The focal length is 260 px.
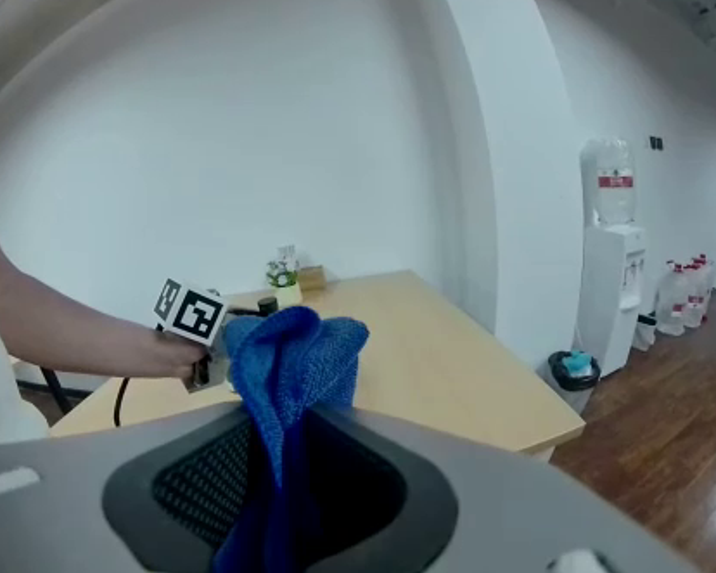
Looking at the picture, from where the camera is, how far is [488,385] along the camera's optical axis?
458 mm

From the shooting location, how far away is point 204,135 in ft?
3.140

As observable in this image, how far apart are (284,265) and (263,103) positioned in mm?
766

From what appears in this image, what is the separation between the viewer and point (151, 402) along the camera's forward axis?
1.394 ft

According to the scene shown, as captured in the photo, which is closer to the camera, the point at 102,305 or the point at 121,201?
the point at 121,201

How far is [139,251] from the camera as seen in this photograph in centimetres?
104.8

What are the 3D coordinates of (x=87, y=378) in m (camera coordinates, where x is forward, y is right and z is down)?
(1.274, -2.040, 0.778)

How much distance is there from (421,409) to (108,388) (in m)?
0.750

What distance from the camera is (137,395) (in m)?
0.440

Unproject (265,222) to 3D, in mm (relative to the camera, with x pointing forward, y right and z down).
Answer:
(1116, -415, -297)

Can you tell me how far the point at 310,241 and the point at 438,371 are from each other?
2.755 ft

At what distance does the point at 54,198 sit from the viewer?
845 millimetres

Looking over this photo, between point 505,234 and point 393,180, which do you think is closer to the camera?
point 505,234

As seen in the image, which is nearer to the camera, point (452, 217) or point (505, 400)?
point (505, 400)

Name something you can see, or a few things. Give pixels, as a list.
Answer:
- blue cloth (291, 373)

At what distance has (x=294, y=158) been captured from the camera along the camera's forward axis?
1.059 meters

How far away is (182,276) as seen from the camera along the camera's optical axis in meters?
1.123

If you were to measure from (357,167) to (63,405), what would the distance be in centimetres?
226.7
